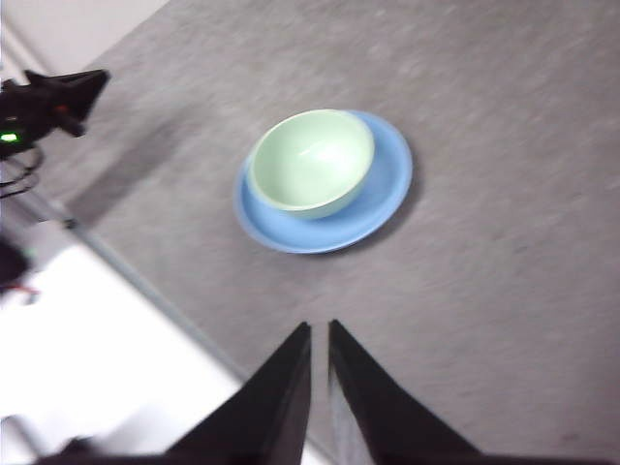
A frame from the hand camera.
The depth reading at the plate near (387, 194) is 473 mm.
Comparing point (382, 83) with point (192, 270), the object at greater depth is point (382, 83).
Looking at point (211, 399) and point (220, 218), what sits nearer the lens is point (211, 399).
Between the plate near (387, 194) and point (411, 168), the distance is 39 mm.
